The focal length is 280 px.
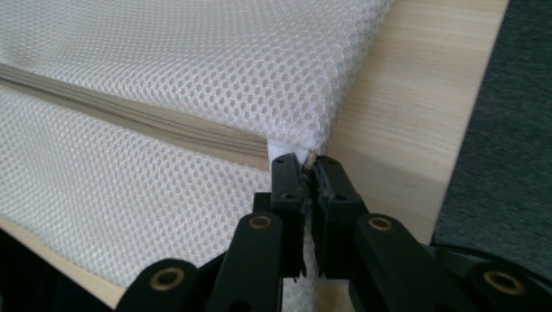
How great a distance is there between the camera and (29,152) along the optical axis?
185 mm

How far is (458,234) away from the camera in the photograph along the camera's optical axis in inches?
27.84

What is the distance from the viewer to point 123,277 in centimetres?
14.3

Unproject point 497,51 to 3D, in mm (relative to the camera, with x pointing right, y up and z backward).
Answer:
(602, 283, -760)

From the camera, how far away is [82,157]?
0.552 feet

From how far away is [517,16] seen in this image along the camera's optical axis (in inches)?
30.03

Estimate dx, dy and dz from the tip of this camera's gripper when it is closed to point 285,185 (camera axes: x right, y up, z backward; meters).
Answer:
(-0.006, -0.002, 0.031)

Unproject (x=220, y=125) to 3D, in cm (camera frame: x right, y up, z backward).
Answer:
(-2.6, 1.5, -13.5)

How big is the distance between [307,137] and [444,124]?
0.074m

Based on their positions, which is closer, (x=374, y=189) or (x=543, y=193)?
(x=374, y=189)

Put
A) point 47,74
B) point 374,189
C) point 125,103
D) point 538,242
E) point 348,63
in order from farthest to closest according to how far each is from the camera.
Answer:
1. point 538,242
2. point 47,74
3. point 125,103
4. point 374,189
5. point 348,63

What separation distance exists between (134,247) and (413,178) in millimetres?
140

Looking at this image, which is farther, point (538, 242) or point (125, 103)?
point (538, 242)

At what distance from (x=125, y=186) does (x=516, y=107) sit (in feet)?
3.002

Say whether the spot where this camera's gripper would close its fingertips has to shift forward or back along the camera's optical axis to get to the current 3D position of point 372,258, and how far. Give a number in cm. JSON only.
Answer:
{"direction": "back", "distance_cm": 5.5}

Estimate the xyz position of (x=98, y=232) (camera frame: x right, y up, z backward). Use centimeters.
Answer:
(-9.9, -4.3, -15.8)

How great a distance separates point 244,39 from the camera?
0.134 meters

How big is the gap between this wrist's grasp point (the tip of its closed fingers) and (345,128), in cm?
4.6

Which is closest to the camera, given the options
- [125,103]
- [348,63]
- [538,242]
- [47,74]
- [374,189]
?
[348,63]

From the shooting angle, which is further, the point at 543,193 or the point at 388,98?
the point at 543,193

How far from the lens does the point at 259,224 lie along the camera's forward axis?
6.8cm

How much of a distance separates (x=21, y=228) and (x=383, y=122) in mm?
233

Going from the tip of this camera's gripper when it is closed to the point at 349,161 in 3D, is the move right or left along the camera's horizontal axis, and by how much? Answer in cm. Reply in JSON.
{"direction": "right", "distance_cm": 2.8}

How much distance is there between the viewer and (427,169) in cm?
12.8

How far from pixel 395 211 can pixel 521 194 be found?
30.71 inches

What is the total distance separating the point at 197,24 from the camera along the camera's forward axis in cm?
16.8

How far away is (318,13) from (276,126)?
0.253 ft
